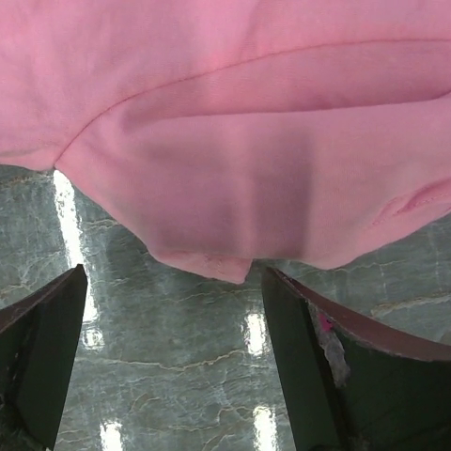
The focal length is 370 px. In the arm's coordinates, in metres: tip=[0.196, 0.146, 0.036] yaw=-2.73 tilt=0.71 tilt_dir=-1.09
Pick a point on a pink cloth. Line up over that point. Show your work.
Pink cloth: pixel (241, 131)
Spot straight below the gripper: (176, 267)
Gap right in the picture ≈ 0.027 m
Gap up in the picture ≈ 0.058 m
Picture right, in the arm's axes = (cos(yaw), sin(yaw)) = (cos(-2.73), sin(-2.73)) = (-0.916, -0.400)
Picture up, in the arm's axes = (-sin(yaw), cos(yaw)) = (0.400, -0.916)
Move = gap right · picture right + gap up · picture up = 0.027 · (-0.916, -0.400) + 0.058 · (0.400, -0.916) = (-0.002, -0.064) m
Goal = tip + move = (0.196, 0.146) + (-0.002, -0.064) = (0.194, 0.082) m
Length of the move = √((-0.002)² + (-0.064)²) = 0.064 m
Lined up already (within 0.02 m)? 0.064 ≥ 0.02, so no
